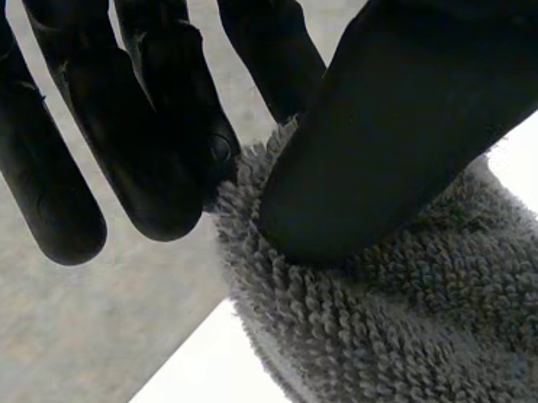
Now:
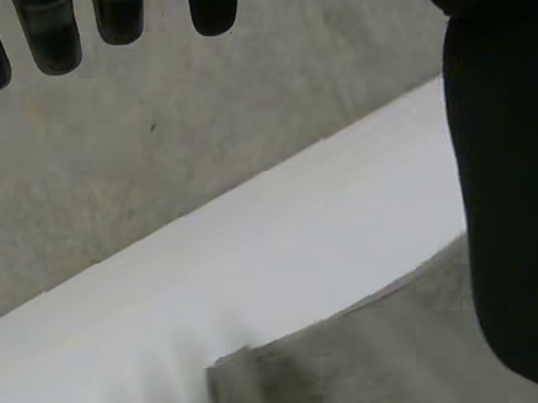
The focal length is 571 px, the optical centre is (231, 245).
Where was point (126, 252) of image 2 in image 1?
out of view
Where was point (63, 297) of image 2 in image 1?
out of view
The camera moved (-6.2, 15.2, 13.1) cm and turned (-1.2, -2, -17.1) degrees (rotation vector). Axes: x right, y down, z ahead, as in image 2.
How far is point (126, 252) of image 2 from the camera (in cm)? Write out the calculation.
In image 1: out of view, so can't triangulate
Depth ≈ 59.8 cm
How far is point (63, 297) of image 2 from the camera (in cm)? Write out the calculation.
In image 1: out of view, so can't triangulate
Depth ≈ 56.3 cm
